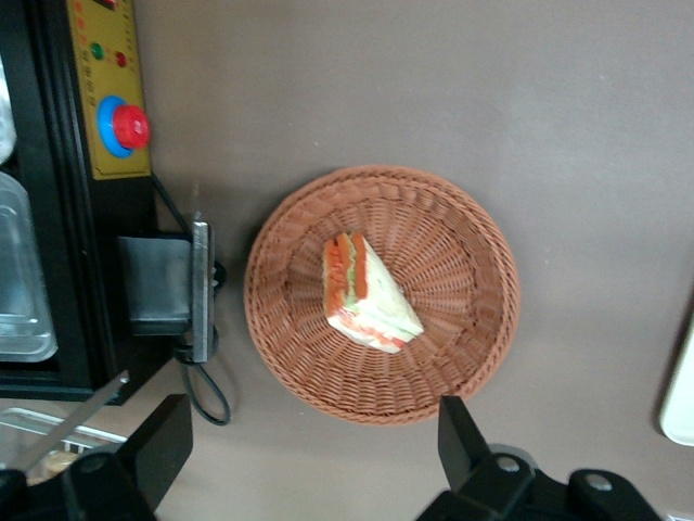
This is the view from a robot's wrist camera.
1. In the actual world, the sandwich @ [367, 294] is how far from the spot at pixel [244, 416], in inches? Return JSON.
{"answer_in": 12.1}
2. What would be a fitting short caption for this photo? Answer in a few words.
Sandwich wedge in a woven basket
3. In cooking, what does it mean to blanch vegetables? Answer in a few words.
Boil briefly, then cool quickly
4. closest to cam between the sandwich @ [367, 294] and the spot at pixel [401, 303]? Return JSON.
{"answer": "sandwich @ [367, 294]"}
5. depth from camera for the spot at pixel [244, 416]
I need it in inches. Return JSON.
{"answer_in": 22.4}
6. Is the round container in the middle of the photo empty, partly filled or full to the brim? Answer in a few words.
Partly filled, with one item
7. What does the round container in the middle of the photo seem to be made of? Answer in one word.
Wicker
